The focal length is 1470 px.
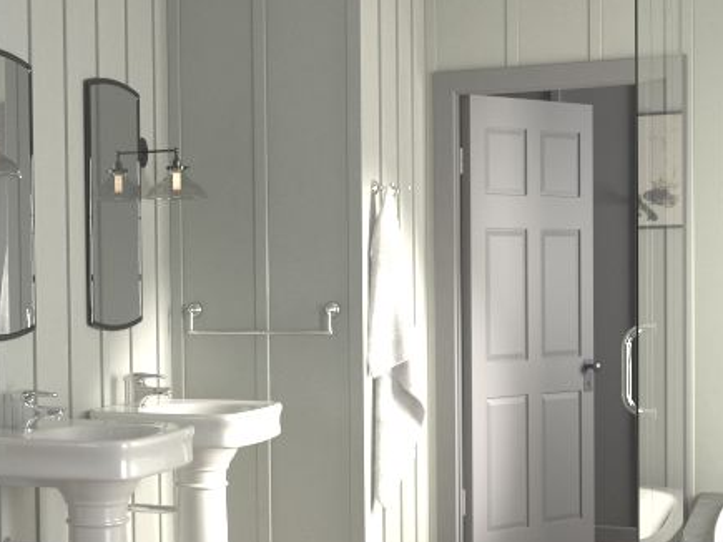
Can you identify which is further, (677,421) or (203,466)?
(203,466)

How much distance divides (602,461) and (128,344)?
3.11m

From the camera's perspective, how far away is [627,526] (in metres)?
7.49

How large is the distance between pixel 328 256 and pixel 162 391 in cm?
84

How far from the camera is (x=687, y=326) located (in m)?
3.30

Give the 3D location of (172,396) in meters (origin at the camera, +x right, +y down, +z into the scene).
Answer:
(-0.73, 0.48, 5.62)

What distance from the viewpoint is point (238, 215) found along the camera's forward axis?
5.56 metres

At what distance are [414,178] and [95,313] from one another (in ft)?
5.68

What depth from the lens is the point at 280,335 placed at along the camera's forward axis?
5.51 metres

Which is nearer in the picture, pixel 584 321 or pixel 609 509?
pixel 584 321

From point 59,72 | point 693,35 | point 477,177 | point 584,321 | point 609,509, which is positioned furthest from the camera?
point 609,509

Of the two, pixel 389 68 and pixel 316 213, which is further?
pixel 389 68

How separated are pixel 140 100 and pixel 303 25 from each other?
26.0 inches

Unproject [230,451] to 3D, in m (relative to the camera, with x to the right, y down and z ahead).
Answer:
(-0.44, 0.61, 4.97)

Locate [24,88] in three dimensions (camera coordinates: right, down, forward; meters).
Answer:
(-1.04, -0.57, 4.49)

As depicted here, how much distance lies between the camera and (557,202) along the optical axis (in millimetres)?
6795

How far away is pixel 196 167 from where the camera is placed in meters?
5.60

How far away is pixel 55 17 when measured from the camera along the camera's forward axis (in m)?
4.74

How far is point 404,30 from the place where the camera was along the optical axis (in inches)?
239

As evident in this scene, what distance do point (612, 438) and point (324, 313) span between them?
8.33 ft

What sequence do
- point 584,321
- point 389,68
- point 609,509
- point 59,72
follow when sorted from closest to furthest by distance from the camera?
point 59,72
point 389,68
point 584,321
point 609,509

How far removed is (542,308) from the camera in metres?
6.73

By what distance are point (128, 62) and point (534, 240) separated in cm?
222
